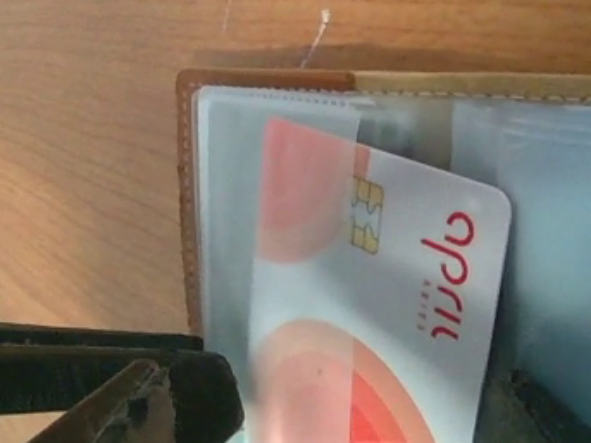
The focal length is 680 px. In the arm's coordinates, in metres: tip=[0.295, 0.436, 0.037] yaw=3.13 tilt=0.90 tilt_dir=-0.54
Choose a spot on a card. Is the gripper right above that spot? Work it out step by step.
Card: at (381, 247)
Going straight down, the gripper lands at: (397, 373)
Error right in the image ≈ -0.003 m
Error up in the image ≈ 0.019 m
Image right, in the arm's axes = (cos(yaw), sin(yaw)) = (cos(3.13), sin(3.13)) = (-1.000, 0.012)
Image up, in the arm's axes = (-sin(yaw), cos(yaw)) = (-0.012, -1.000)
Move = error right × image right + error up × image up = -0.003 × (-1.000, 0.012) + 0.019 × (-0.012, -1.000) = (0.003, -0.019) m
New position = tip + move = (0.295, 0.436) + (0.003, -0.019) = (0.298, 0.417) m
Length of the move = √(0.003² + (-0.019)²) = 0.019 m
Lined up (within 0.02 m)? 0.019 < 0.02, so yes
